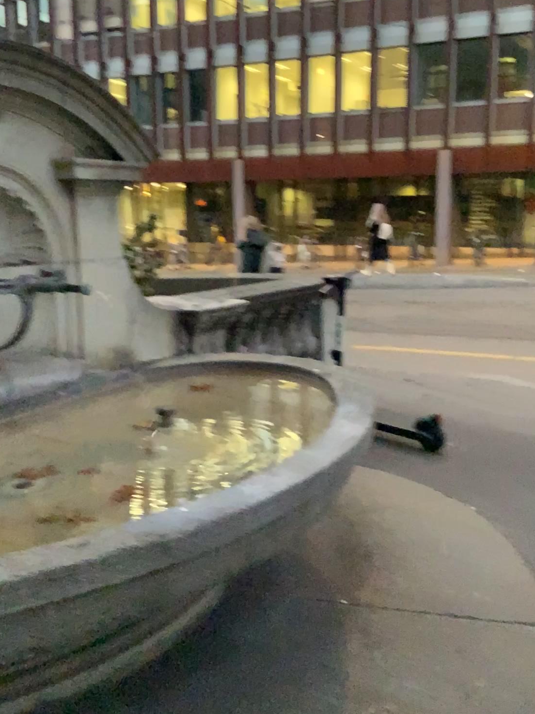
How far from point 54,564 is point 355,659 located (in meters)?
1.37

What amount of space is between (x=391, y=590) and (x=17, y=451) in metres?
1.70

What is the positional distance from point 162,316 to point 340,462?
1876 mm

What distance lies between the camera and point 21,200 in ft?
10.8

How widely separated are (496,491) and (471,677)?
178cm

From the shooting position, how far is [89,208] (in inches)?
142

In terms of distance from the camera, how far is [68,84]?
3243 mm

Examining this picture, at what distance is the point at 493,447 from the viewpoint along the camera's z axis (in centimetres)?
503

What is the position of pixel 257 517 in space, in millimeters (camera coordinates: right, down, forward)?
(-30, 472, 2312)

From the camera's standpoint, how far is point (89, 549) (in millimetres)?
1900

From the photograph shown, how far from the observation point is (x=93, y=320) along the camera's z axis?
12.2 feet

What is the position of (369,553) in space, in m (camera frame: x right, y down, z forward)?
(0.47, 0.89, 3.58)

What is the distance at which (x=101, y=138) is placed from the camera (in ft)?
11.6

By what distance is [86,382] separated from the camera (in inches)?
144

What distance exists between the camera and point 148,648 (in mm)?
2655

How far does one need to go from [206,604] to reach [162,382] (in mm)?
1435

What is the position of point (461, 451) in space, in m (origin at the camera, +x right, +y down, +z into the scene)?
(1.23, 0.60, 4.96)

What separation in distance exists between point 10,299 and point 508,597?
2.42 meters
